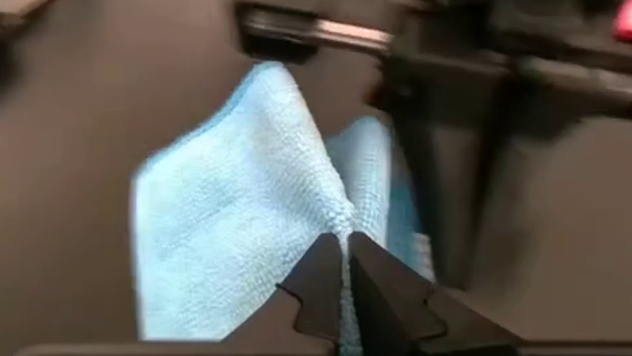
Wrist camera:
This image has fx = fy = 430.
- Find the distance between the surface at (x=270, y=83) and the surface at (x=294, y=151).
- 26 mm
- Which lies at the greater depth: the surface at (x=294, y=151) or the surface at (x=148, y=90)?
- The surface at (x=148, y=90)
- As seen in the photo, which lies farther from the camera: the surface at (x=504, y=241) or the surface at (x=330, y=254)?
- The surface at (x=504, y=241)
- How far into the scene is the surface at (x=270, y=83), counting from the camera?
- 137 mm
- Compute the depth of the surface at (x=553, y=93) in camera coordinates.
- 141 mm
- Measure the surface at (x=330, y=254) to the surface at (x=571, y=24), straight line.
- 111 mm
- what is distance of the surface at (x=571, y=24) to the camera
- 139 mm
